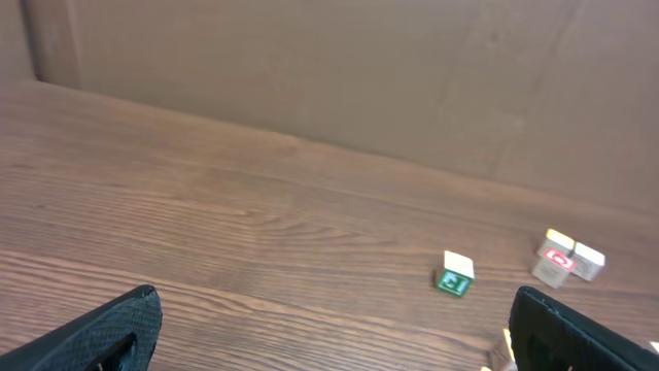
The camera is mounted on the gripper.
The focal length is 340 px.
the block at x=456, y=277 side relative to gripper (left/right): right
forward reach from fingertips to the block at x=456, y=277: 19.2 cm
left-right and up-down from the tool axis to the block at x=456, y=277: 12.8 cm right and 16.0 cm down
